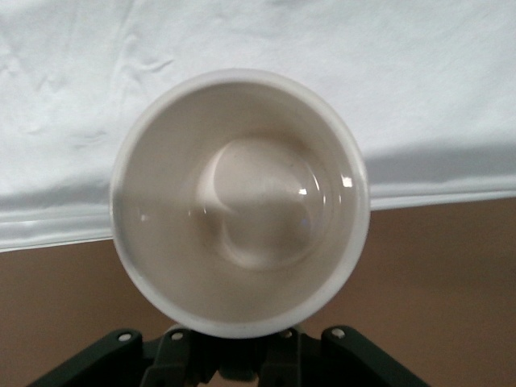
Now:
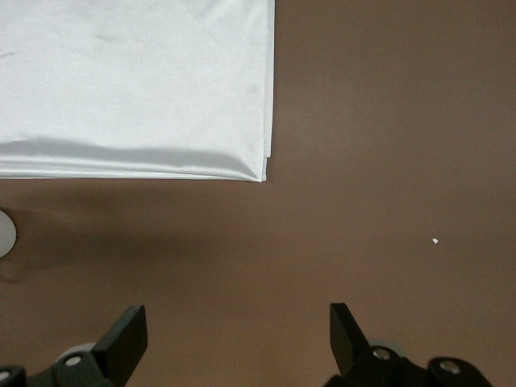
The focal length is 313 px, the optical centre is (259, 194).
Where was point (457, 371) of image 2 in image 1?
on the gripper
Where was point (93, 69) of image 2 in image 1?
[272, 52]
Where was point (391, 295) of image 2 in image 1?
out of view
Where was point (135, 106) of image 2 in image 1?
[344, 93]
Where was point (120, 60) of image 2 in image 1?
[312, 28]
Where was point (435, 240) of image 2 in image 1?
out of view
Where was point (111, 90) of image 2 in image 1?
[303, 77]
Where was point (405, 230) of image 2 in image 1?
out of view
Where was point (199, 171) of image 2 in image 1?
[477, 183]
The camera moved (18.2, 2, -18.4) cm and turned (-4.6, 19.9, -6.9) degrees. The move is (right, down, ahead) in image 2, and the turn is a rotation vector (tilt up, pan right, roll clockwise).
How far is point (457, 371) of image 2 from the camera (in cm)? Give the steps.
In image 1: it moves with the camera, so can't triangulate
Estimated depth: about 9.3 cm
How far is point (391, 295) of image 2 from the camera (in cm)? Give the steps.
In image 1: out of view, so can't triangulate
Estimated depth: about 55.2 cm
